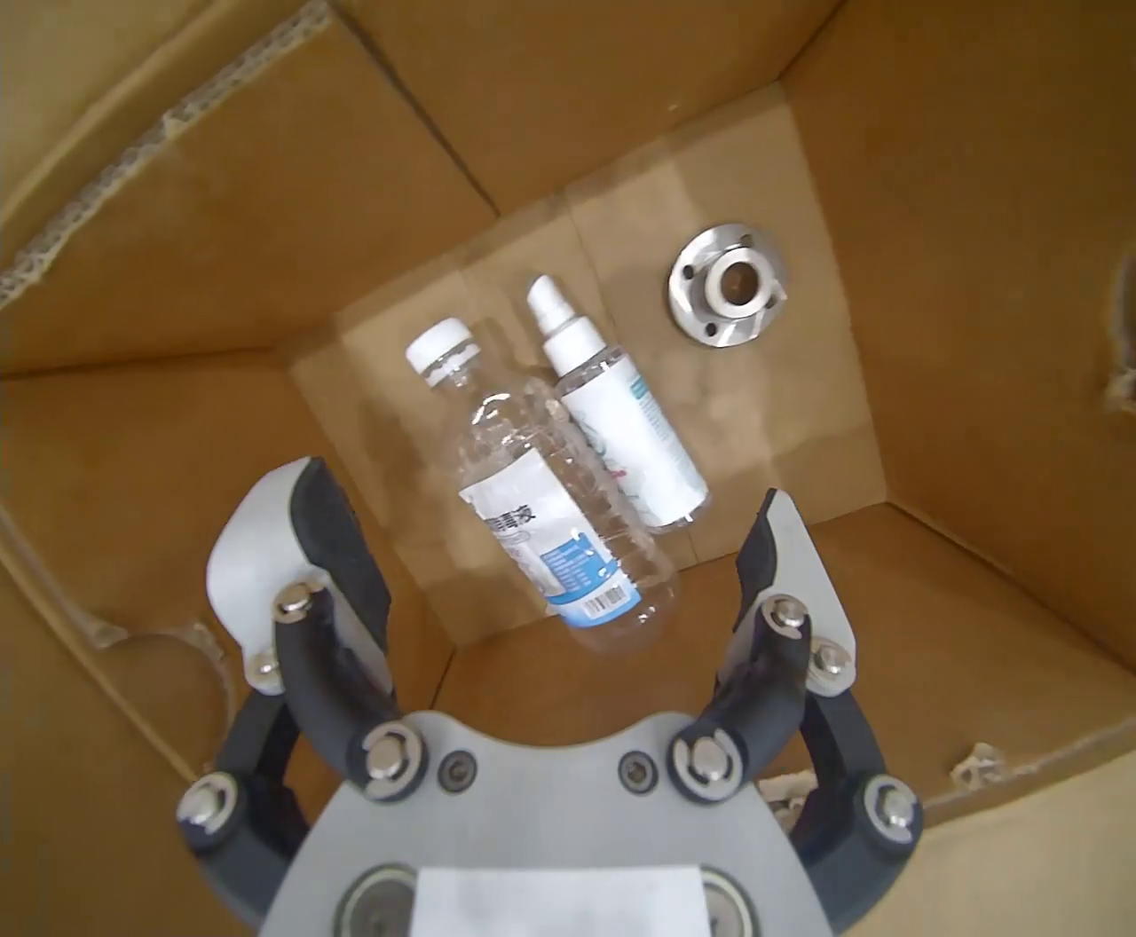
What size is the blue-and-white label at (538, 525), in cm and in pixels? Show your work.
Actual size ~ 8.9 cm
Endpoints: (498, 472), (609, 620)
Size in the image = sqrt((609 - 498)**2 + (620 - 472)**2) = 185 px
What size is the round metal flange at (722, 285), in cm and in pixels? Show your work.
Actual size ~ 5.8 cm
Endpoints: (668, 299), (786, 270)
Size in the image = sqrt((786 - 668)**2 + (299 - 270)**2) = 122 px
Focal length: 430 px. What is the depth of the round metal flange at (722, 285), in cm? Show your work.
Distance from the camera = focal length * actual size / size in the image = 430 * 5.8 / 122 = 20.4 cm
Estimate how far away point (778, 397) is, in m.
0.23
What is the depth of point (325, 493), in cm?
10.2
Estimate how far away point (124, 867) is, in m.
0.10
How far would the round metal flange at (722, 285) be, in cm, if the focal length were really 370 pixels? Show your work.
Distance from the camera = focal length * actual size / size in the image = 370 * 5.8 / 122 = 17.6 cm
